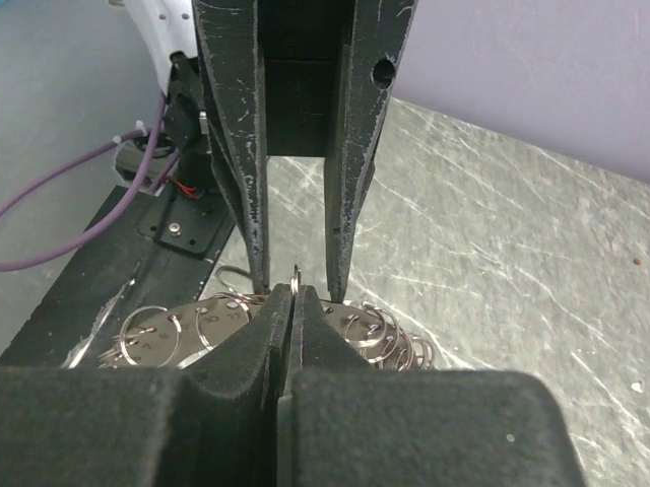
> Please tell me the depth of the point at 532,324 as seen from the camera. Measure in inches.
18.2 inches
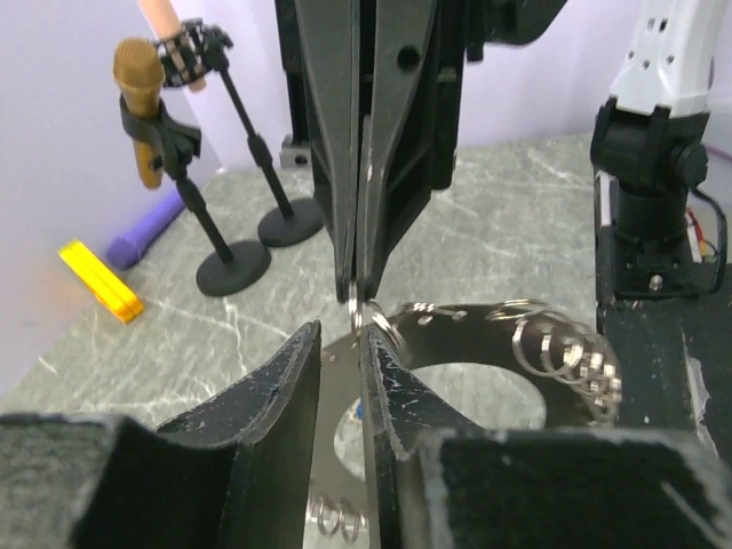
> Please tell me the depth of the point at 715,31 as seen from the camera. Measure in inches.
15.4 inches
